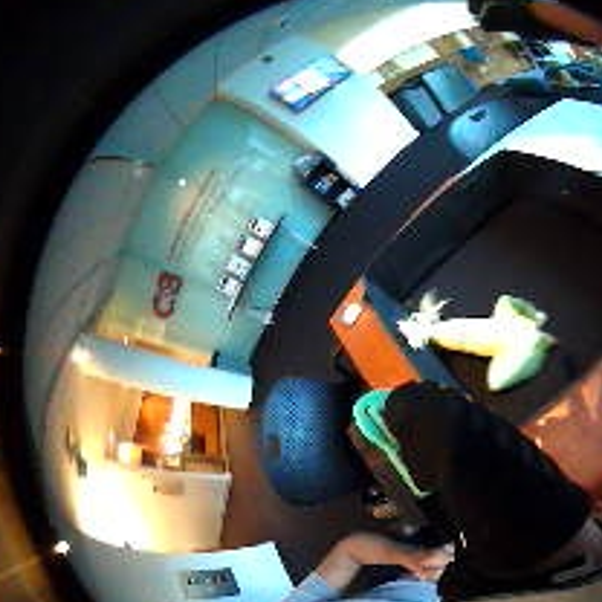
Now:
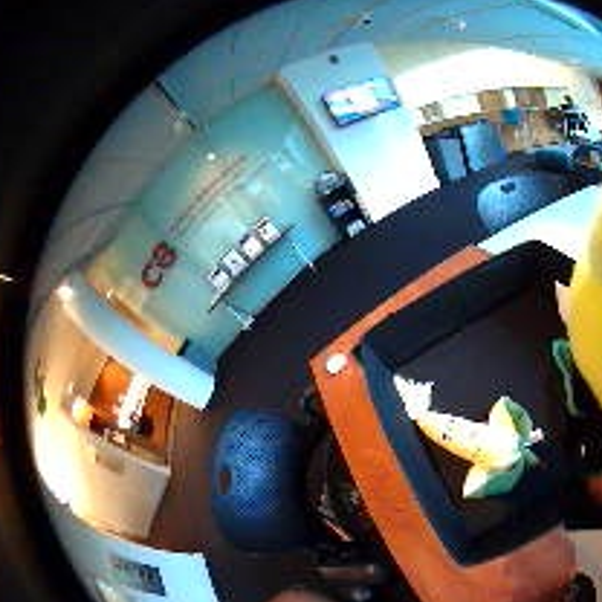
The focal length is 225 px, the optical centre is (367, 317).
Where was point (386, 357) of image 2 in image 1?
[394, 292]
